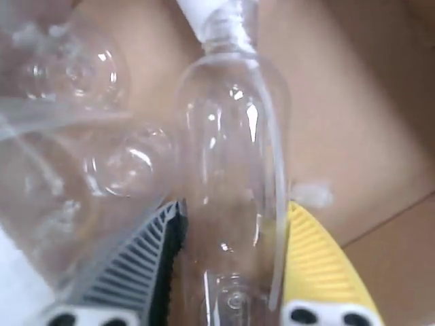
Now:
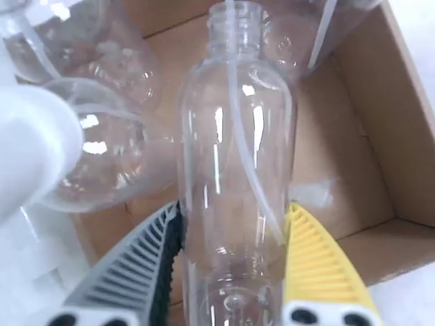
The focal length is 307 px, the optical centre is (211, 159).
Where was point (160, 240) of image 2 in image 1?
on the gripper
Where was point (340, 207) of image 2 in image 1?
[415, 159]
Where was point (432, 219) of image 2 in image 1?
out of view
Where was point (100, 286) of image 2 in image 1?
on the gripper
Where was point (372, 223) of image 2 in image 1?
out of view
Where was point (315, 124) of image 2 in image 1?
[353, 49]
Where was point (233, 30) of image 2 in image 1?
moved
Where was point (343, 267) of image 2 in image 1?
on the gripper
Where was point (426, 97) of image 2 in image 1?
out of view
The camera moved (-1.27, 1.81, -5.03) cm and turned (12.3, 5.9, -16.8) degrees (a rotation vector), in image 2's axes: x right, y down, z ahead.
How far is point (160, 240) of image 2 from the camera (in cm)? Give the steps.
In image 1: it moves with the camera, so can't triangulate
Depth by eye ≈ 10.2 cm
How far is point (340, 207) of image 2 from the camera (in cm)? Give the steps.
In image 1: (415, 159)
Lens distortion: small
With the camera's turn undone = (415, 159) rotated by (-12.3, -5.9, 16.8) degrees = (362, 277)
Shift in y = 277 − 207 = 70 px
Pixels from centre = 277 − 159 = 118 px
Depth = (focal length × move down − pixels from centre × move ahead) ÷ shift = (307 × 1.81 − 118 × (-5.03)) ÷ 70 = (555.67 − (-593.54)) ÷ 70 = 1149.21 ÷ 70 = 16.4 cm
